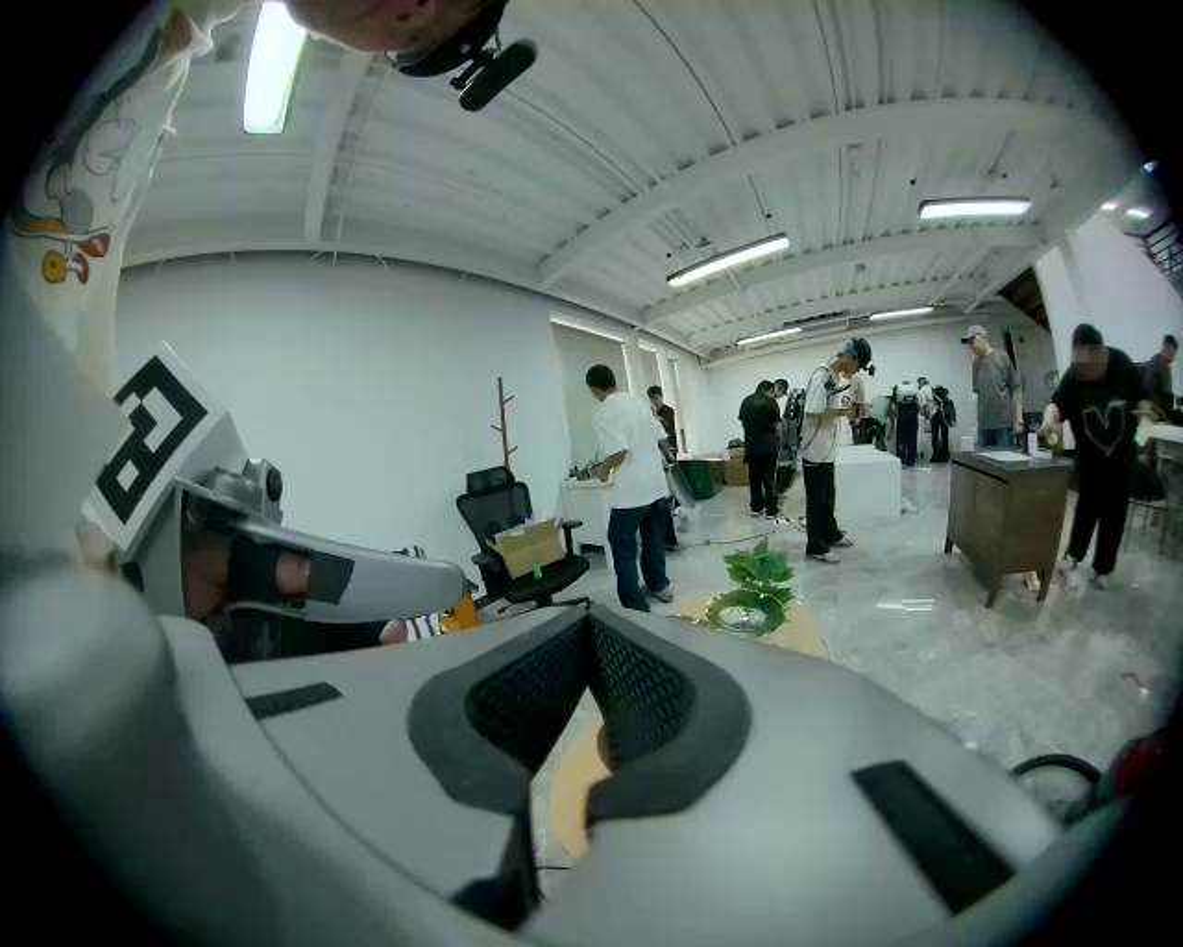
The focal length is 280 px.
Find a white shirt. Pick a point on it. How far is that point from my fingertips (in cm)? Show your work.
Where the fingertips would meet: pixel (572, 600), depth ≈ 10.7 cm
White shirt: pixel (621, 422), depth ≈ 147.2 cm
Ahead = object depth − fingertip depth = 147.2 − 10.7 = 136.5 cm
Right of the fingertips ≈ 18.0 cm
Down from the fingertips ≈ -30.6 cm
Distance = √(ahead² + right² + down²) = √(136.5² + 18.0² + (-30.6)²) = 141.0 cm
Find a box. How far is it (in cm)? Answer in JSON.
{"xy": [531, 544], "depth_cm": 155.3}
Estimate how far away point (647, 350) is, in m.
4.402
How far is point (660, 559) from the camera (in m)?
1.746
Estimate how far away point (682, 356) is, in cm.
489.1
